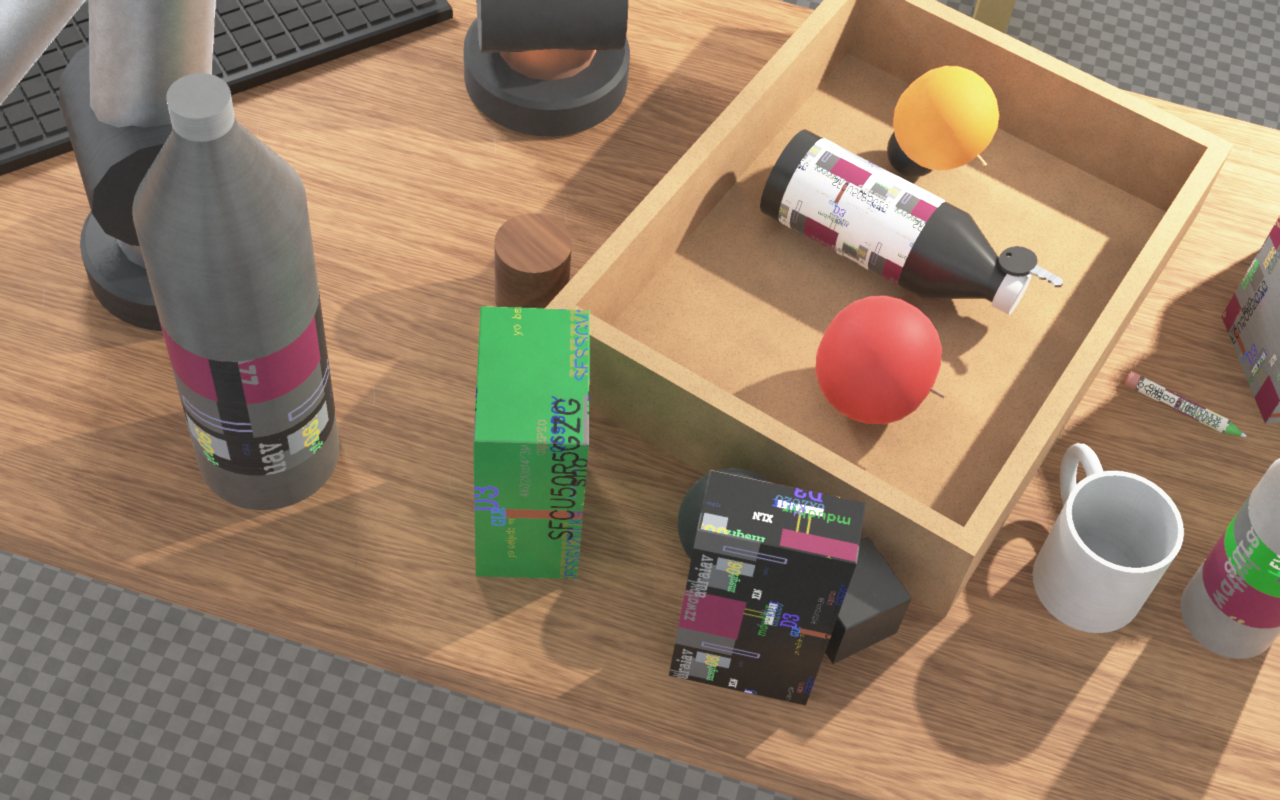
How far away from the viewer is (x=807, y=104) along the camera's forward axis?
4.163 feet

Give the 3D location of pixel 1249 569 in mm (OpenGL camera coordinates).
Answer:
(345, -96, -964)

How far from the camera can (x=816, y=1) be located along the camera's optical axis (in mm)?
2706

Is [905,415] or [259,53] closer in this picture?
[905,415]

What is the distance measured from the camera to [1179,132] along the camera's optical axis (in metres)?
1.178

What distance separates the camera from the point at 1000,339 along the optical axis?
115.5 cm

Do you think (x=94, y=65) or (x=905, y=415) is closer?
(x=94, y=65)

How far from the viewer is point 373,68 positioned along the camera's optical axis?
1.262m

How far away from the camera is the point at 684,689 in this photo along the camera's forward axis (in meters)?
0.994

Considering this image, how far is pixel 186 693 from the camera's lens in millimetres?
1963

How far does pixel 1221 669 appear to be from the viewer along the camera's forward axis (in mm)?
1027

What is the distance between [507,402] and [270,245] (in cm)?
15.2

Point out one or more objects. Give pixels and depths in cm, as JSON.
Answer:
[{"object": "bottle", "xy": [885, 224], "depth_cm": 113.1}]

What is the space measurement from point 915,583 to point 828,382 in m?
0.137

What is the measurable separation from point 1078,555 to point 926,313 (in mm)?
239

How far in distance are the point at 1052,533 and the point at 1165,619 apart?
9.6 centimetres

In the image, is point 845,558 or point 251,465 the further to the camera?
point 251,465

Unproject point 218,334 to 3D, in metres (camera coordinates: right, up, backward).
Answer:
(-0.222, 0.034, -0.895)
